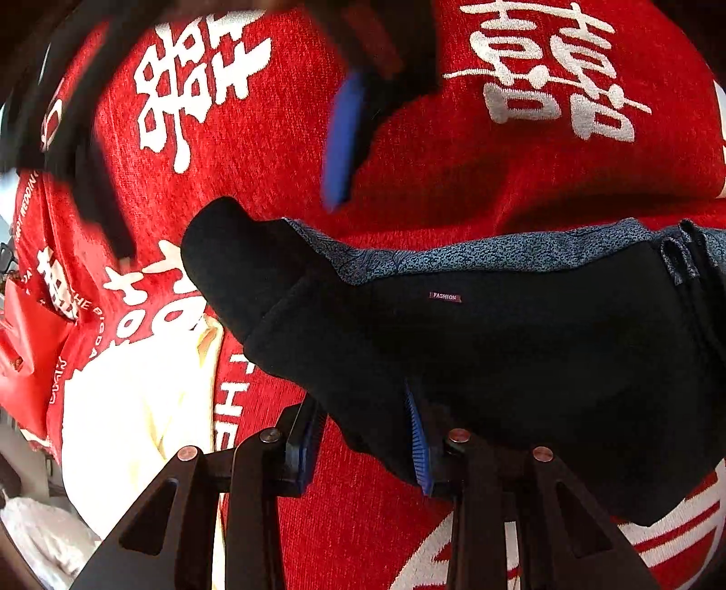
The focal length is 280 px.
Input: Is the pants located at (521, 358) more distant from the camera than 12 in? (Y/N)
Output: N
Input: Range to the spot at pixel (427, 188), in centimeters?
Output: 23.3 cm
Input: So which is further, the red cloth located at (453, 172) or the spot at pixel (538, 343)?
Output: the red cloth located at (453, 172)
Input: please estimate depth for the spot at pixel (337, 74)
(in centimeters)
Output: 16.8 cm
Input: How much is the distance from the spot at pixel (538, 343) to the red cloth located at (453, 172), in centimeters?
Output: 15.9 cm
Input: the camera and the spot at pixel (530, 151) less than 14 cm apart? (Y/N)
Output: N
